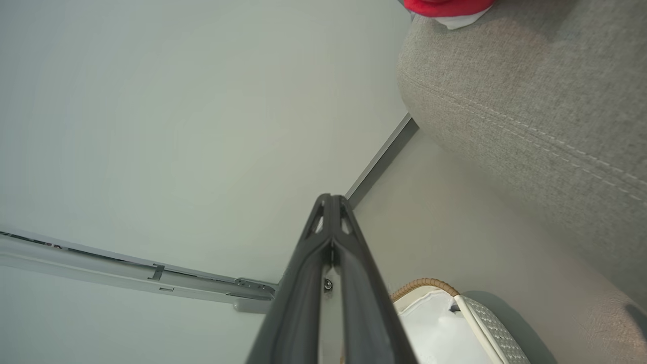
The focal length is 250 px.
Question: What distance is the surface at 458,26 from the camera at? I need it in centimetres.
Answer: 22.4 cm

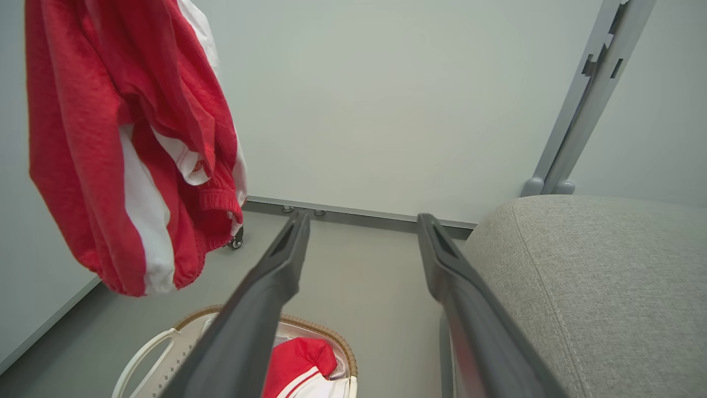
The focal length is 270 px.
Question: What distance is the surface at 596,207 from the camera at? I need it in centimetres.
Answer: 33.8 cm

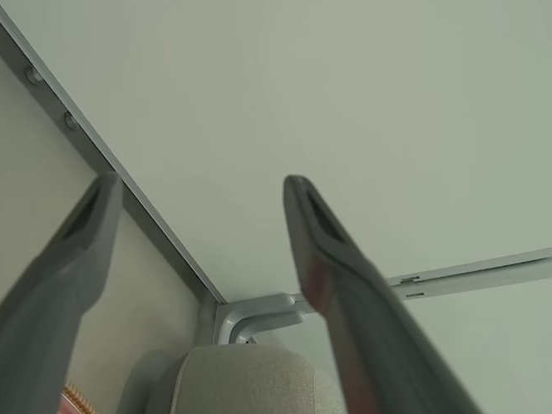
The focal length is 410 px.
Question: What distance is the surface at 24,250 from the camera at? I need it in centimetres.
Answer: 54.6 cm

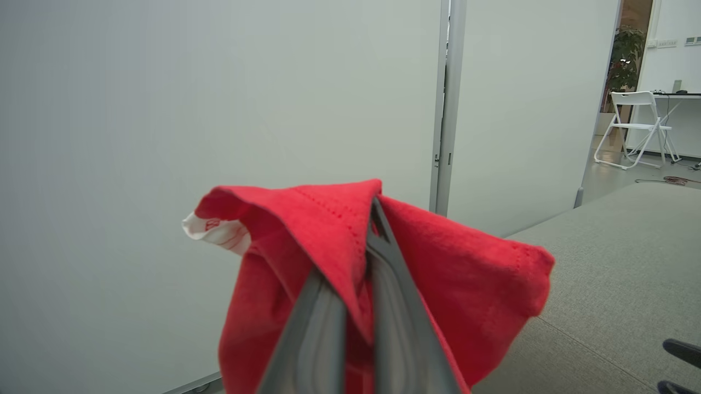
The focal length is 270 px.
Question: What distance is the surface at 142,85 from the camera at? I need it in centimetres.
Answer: 38.8 cm

